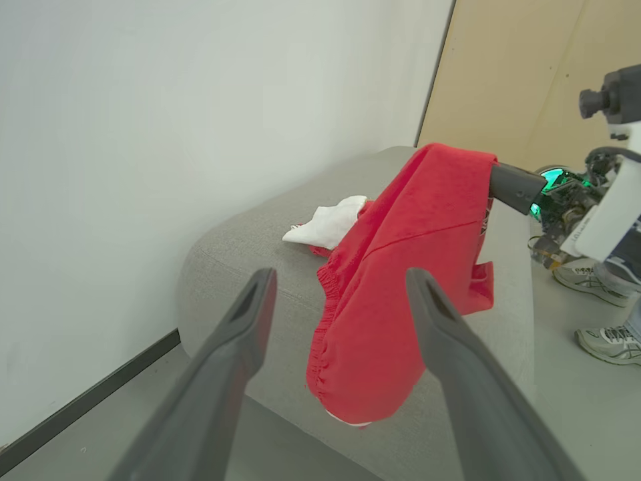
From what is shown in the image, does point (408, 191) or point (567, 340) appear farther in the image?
point (567, 340)

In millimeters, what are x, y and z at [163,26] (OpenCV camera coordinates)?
(-225, -307, 465)

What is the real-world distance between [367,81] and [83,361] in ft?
3.375

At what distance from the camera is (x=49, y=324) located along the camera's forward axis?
0.502 metres

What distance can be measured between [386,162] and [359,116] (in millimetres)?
249

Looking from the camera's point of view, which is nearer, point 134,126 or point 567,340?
point 134,126

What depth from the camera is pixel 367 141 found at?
1226 mm

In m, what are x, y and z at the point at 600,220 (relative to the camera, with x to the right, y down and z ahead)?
(0.156, -0.011, 0.165)

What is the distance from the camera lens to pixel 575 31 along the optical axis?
49.41 inches

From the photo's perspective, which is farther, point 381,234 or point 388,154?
point 388,154

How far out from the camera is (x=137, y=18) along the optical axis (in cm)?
43.3

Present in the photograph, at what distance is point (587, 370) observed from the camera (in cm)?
81.4

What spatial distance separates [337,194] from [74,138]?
437 mm

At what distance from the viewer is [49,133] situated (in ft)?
1.336

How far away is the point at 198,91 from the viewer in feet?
1.831

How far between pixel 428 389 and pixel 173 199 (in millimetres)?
517

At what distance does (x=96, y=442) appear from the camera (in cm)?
56.6

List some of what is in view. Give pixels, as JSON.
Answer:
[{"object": "gathered hem", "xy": [332, 303]}]
